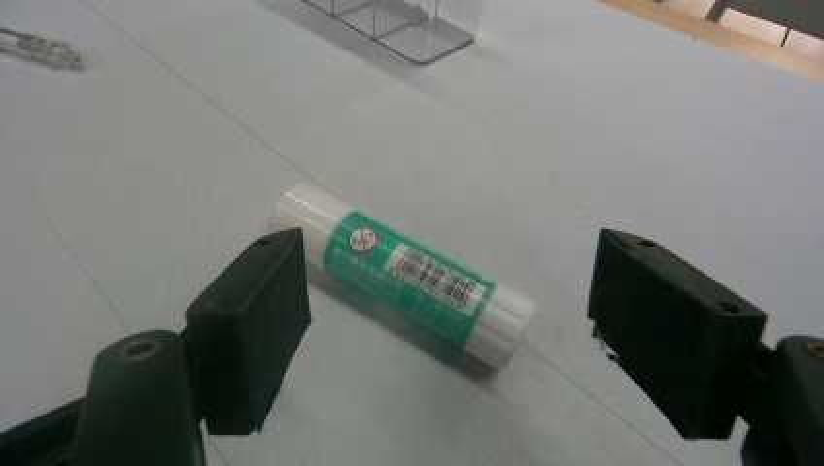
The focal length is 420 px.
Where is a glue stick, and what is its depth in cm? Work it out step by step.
Pixel: (467, 307)
Opposite edges: (276, 206), (519, 337)
Apparent size = √((519 - 276)² + (337 - 206)²) = 276 px
Actual size ≈ 9.5 cm
Distance from the camera = focal length × actual size / apparent size = 420 × 9.5 / 276 = 14.5 cm
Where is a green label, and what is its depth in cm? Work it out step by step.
Pixel: (376, 259)
Opposite edges: (333, 237), (479, 315)
Apparent size = √((479 - 333)² + (315 - 237)²) = 166 px
Actual size ≈ 5.5 cm
Distance from the camera = focal length × actual size / apparent size = 420 × 5.5 / 166 = 13.9 cm
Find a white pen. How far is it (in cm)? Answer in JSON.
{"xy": [49, 51], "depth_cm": 24.8}
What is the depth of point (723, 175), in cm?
21.7
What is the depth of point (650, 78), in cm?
27.2
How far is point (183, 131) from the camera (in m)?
0.21
